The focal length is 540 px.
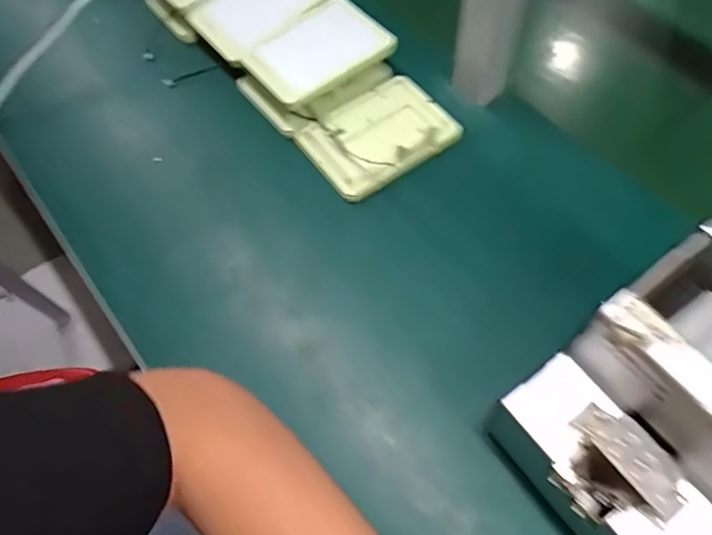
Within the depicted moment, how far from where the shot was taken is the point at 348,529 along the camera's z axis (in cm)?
33.3

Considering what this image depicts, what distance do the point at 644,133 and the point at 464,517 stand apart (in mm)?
434

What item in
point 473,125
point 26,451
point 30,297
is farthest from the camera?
point 30,297

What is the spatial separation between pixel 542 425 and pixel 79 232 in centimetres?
70.6

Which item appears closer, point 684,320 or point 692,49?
point 684,320

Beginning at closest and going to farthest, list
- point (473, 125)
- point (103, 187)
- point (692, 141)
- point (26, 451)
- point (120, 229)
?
point (26, 451), point (473, 125), point (692, 141), point (103, 187), point (120, 229)

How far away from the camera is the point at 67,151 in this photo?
2.119 ft

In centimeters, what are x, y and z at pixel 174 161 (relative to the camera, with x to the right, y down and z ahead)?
(-26.2, -15.4, 77.6)

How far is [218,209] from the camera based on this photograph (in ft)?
3.146

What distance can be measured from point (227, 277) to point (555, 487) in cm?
78.3

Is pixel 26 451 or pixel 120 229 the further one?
pixel 120 229

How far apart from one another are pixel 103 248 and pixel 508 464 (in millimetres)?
687

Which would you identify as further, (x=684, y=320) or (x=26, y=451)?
(x=684, y=320)

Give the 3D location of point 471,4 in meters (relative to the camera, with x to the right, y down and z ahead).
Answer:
(0.100, -0.228, 0.465)

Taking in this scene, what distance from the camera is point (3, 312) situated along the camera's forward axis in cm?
111.0

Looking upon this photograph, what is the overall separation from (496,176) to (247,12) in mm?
359

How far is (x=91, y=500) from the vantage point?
28.1 cm

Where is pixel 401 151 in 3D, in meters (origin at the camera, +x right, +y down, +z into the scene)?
(0.042, -0.108, 0.503)

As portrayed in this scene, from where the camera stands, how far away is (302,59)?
78.8 cm

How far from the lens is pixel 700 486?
0.301m

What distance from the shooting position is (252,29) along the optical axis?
2.152 feet

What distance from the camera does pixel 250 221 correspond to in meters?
1.027

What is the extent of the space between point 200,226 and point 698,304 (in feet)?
2.555
